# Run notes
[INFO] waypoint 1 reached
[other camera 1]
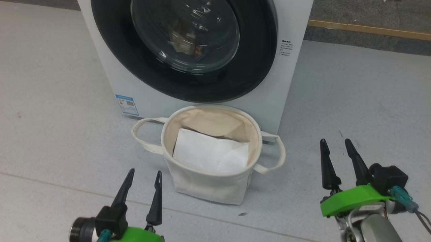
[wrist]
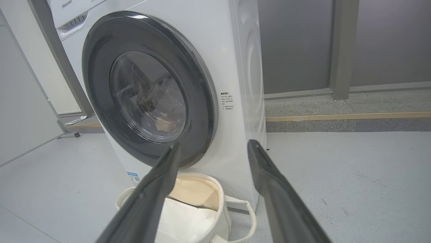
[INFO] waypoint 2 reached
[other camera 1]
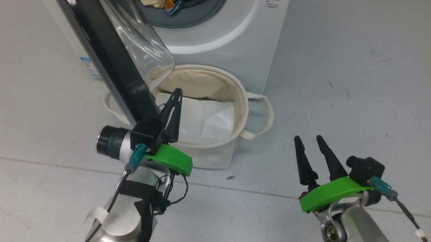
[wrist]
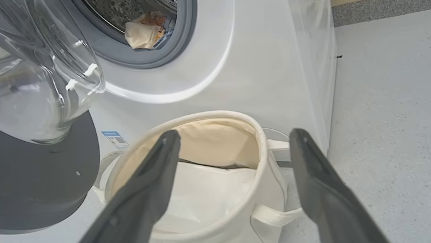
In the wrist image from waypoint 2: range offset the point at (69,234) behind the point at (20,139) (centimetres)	44.1
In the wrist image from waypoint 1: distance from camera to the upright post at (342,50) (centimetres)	105.6
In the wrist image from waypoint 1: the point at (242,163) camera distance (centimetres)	50.9
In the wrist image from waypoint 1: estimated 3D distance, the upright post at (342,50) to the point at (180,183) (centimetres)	126.5
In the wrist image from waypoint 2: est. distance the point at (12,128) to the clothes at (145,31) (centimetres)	33.7
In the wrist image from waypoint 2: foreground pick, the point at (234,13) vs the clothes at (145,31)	point at (234,13)
